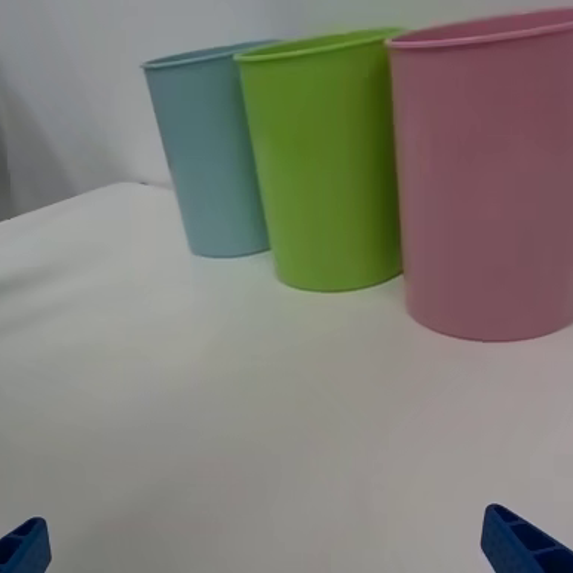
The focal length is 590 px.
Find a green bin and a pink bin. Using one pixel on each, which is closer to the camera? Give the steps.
Green bin: pixel (321, 129), depth ≈ 49.6 cm
Pink bin: pixel (499, 153), depth ≈ 38.7 cm
Depths: 38.7 < 49.6
Answer: pink bin
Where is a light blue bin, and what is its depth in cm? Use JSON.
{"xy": [201, 113], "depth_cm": 61.1}
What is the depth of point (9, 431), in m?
0.465
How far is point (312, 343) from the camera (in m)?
0.508
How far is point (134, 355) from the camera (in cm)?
53.9
